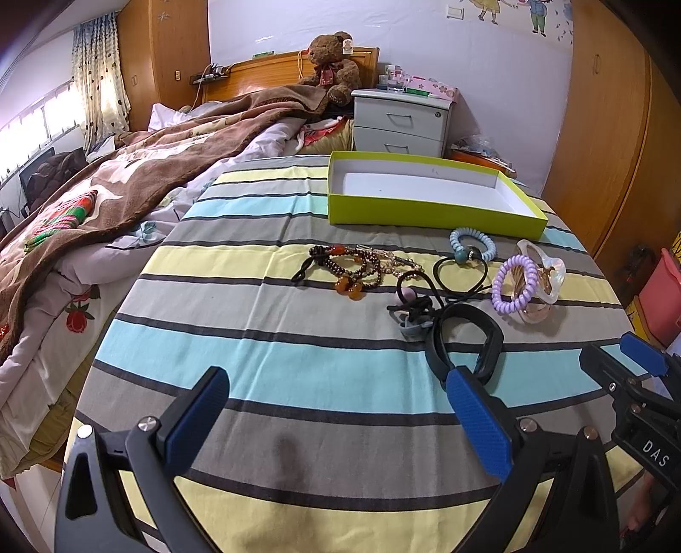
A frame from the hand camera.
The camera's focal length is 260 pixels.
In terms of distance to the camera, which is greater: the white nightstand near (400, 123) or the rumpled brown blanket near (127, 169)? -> white nightstand
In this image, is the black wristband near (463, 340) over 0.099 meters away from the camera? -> Yes.
